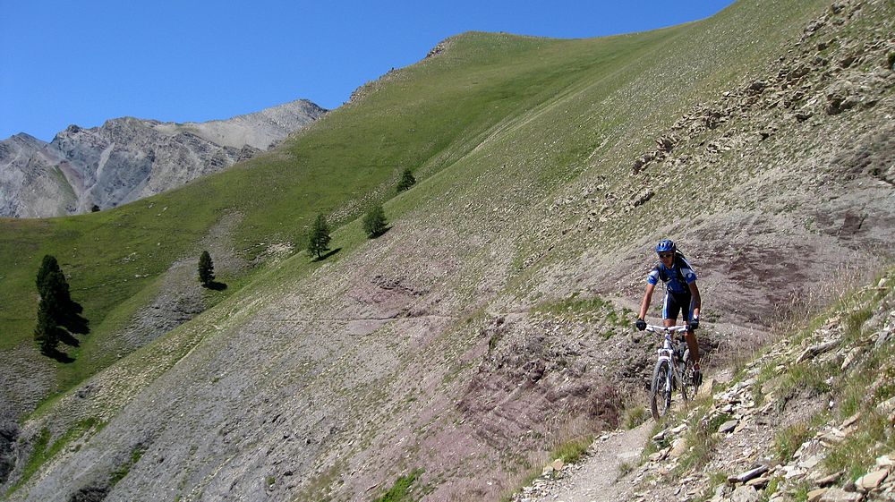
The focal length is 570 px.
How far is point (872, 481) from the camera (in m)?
4.883
